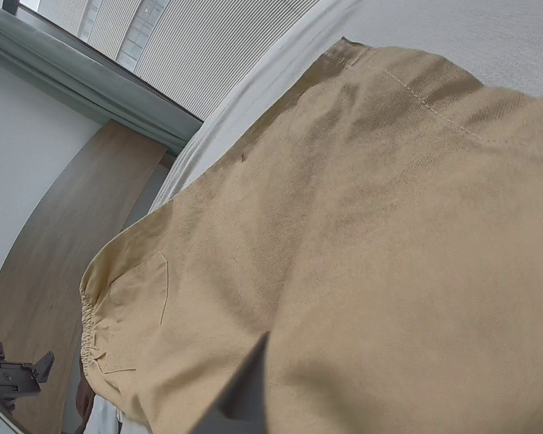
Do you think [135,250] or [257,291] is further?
[135,250]

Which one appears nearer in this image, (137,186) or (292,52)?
(292,52)

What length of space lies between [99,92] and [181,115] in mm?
463

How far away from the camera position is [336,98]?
143 millimetres

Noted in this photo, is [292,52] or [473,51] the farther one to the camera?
[292,52]

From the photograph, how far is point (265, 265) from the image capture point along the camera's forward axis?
0.130 meters

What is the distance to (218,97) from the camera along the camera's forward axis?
1112mm

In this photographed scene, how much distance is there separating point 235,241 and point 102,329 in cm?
26.7

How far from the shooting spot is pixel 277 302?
0.388 feet

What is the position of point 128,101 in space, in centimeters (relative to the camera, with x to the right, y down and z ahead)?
(-74.6, -58.3, 100.8)

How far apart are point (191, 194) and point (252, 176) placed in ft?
0.356

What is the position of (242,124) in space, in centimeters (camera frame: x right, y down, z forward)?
(-4.3, -13.5, 32.3)

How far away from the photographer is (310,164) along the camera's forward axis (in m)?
0.138

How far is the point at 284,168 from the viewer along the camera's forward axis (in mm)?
154

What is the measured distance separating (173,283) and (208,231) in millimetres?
72

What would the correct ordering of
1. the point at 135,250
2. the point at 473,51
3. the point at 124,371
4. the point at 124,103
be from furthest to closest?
the point at 124,103
the point at 135,250
the point at 124,371
the point at 473,51

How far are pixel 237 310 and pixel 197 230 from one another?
0.118m

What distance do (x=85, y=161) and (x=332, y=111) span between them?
125.9cm

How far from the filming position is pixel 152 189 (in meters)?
1.177

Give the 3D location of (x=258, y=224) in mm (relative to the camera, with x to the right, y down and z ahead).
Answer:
(-9, 5, 149)

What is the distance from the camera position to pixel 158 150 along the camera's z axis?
4.035 feet

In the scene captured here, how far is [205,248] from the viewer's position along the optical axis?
0.190 metres

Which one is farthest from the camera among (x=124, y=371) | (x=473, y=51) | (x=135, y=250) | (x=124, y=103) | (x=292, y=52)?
(x=124, y=103)
